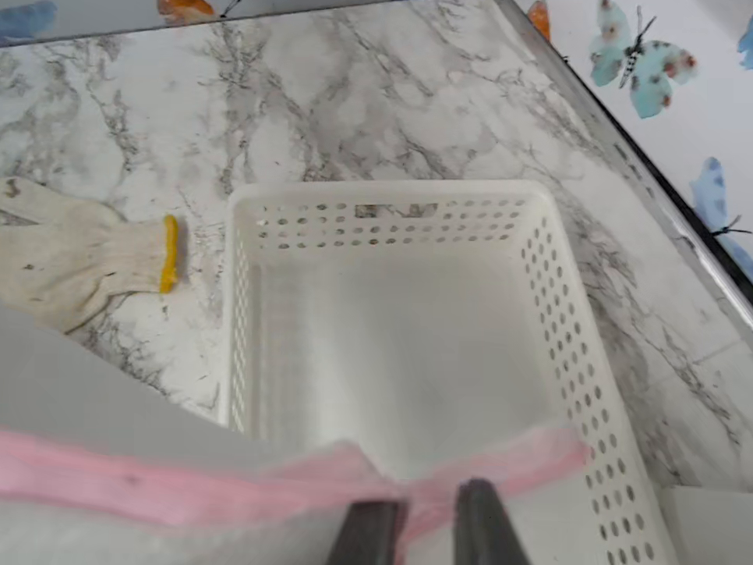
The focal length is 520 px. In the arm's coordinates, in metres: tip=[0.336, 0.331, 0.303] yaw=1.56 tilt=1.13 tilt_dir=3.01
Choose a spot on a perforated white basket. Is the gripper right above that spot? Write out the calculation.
Perforated white basket: at (411, 328)
Spot straight below the gripper: (416, 518)
Offset right in the picture ≈ 0.063 m
Offset up in the picture ≈ 0.175 m
Picture right, in the arm's axes = (cos(yaw), sin(yaw)) = (cos(1.56), sin(1.56)) = (0.011, 1.000)
Picture up, in the arm's axes = (-sin(yaw), cos(yaw)) = (-1.000, 0.011)
Move = offset right × picture right + offset up × picture up = 0.063 × (0.011, 1.000) + 0.175 × (-1.000, 0.011) = (-0.174, 0.065) m
Target = tip + move = (0.336, 0.331) + (-0.174, 0.065) = (0.162, 0.396) m
Length of the move = √((-0.174)² + 0.065²) = 0.186 m
Lined up (within 0.02 m)? 0.186 ≥ 0.02, so no
